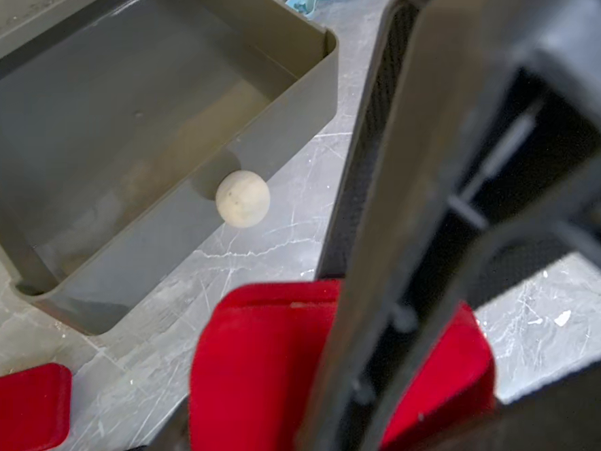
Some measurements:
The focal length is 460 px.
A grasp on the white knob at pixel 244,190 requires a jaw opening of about 27 millimetres.
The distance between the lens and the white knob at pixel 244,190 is 235 millimetres.
